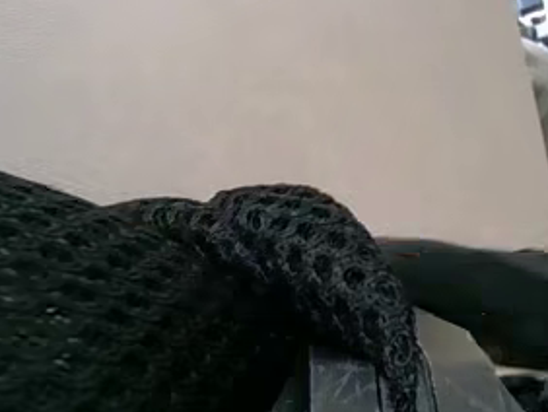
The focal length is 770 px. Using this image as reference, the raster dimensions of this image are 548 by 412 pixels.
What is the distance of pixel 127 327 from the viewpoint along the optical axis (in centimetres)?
8.5

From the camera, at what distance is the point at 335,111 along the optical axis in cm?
28.3

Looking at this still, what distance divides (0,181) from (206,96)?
4.57 inches

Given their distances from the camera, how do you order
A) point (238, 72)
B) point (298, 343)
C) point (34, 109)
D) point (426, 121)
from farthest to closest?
1. point (426, 121)
2. point (238, 72)
3. point (34, 109)
4. point (298, 343)

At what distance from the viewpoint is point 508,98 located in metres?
0.543

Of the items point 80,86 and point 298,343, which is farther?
point 80,86

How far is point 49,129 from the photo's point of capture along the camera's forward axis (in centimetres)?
15.8

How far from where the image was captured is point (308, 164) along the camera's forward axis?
25.6cm

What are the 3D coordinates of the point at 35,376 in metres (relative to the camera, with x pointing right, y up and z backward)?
(-0.023, -0.017, -0.074)

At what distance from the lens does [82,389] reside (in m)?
0.076

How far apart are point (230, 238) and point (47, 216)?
2.3 cm

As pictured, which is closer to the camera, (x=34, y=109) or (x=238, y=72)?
(x=34, y=109)

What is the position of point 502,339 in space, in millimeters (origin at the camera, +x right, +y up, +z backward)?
(36, -21, -117)

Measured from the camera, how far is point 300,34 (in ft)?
0.894

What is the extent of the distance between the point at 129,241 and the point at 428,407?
0.148ft

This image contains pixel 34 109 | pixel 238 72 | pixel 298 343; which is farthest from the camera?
pixel 238 72

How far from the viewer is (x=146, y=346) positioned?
3.30 inches

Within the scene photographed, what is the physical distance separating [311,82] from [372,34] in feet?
0.244

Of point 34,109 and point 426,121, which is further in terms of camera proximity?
point 426,121

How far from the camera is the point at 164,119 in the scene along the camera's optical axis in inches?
7.60

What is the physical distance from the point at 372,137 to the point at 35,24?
0.561ft

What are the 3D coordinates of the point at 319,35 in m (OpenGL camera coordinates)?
(0.017, 0.061, -0.285)

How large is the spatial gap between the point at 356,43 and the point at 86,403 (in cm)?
26.0
